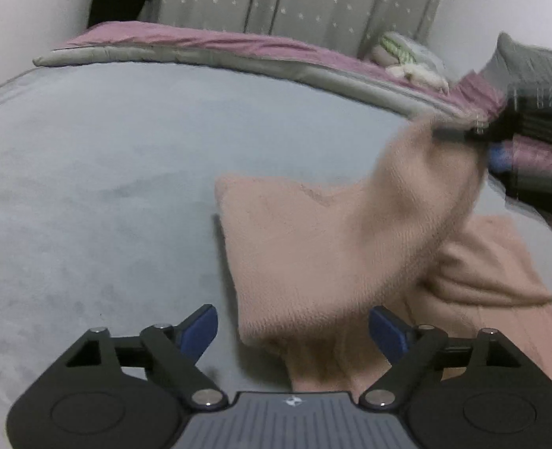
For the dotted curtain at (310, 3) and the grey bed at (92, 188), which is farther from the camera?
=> The dotted curtain is further away.
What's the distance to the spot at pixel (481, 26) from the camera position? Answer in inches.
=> Maybe 51.1 inches.
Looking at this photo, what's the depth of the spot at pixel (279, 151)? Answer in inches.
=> About 17.6 inches.
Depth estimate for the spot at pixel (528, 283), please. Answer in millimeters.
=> 317 millimeters or so.
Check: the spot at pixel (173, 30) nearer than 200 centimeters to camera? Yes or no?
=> Yes
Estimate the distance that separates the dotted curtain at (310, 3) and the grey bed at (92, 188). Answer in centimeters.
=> Best guess: 218.3 centimeters.
